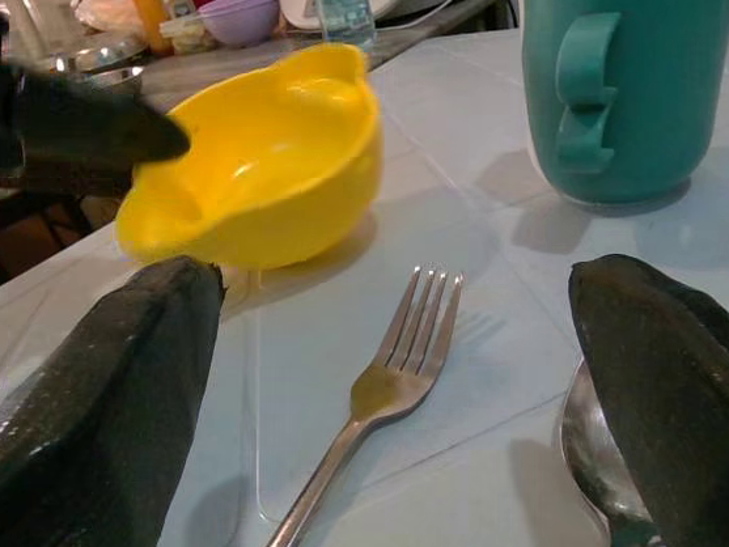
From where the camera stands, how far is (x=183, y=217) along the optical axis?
0.243 m

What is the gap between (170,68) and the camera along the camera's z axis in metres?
0.899

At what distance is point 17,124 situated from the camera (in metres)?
0.186

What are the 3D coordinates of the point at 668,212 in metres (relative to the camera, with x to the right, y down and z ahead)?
(0.127, -0.025, 0.217)

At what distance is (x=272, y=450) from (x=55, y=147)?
138 millimetres

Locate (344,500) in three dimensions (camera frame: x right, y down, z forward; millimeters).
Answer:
(-5, 58, 139)

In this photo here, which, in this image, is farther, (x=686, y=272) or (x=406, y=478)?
(x=686, y=272)

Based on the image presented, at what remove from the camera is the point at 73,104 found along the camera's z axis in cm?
19.6

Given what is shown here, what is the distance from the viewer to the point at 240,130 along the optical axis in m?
0.279

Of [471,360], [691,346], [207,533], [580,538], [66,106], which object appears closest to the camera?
[691,346]

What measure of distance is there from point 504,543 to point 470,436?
0.102 ft

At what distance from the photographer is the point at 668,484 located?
0.072 meters

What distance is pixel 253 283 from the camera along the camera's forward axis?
243 mm

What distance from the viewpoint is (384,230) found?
258 millimetres

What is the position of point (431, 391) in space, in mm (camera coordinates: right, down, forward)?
(20, 36, 164)

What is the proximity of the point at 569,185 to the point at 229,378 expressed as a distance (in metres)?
0.154

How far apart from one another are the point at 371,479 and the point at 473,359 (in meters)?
0.052

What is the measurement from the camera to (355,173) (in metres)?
0.208

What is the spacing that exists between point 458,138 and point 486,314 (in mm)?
187

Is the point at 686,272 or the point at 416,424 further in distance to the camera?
the point at 686,272

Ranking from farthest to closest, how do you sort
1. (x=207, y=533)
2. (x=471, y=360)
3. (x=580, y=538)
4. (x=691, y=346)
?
(x=471, y=360) > (x=207, y=533) > (x=580, y=538) > (x=691, y=346)

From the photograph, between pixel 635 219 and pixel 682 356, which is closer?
pixel 682 356

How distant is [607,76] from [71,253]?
0.300 meters
